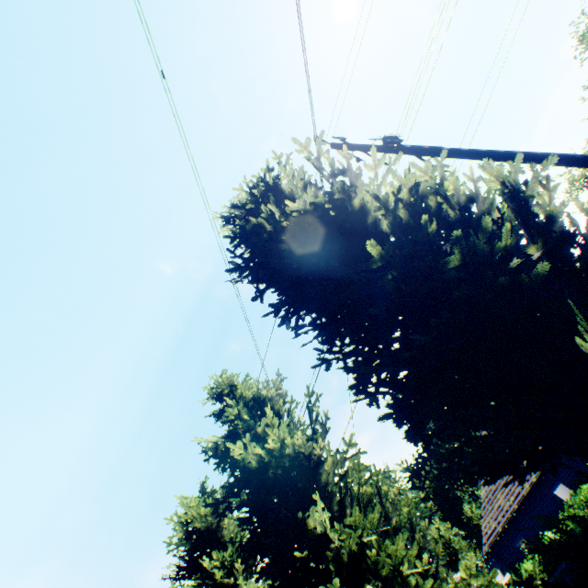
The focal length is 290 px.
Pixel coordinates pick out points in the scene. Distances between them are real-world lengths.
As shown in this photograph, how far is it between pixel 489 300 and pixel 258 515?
21.5ft

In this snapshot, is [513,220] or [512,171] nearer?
[512,171]

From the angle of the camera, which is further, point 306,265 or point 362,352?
point 306,265

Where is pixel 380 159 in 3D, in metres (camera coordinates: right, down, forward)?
(1.37, -2.13, 4.65)

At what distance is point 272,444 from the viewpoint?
630cm

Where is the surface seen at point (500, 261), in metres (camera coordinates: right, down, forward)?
(2.18, -0.34, 3.10)

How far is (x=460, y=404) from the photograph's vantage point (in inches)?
119

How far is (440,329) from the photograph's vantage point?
263 cm

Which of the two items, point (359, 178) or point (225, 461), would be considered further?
point (225, 461)

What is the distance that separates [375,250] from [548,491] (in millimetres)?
25673

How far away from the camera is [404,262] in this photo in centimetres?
360

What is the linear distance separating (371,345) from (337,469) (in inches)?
156

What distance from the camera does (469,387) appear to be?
3.04m

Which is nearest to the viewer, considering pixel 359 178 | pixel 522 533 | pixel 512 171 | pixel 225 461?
pixel 512 171

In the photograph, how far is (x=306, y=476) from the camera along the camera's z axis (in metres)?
6.72

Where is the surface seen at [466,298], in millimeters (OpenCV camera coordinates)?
(1925, 46, 3285)

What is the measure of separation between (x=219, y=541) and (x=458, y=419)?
34.6 feet

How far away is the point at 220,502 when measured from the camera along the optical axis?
7.09 meters

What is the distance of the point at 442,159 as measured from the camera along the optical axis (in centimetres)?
399

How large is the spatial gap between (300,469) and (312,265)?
4639mm

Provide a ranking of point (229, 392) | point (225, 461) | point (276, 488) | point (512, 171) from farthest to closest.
1. point (229, 392)
2. point (225, 461)
3. point (276, 488)
4. point (512, 171)

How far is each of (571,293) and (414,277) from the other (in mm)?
1475

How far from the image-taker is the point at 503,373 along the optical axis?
8.41 feet
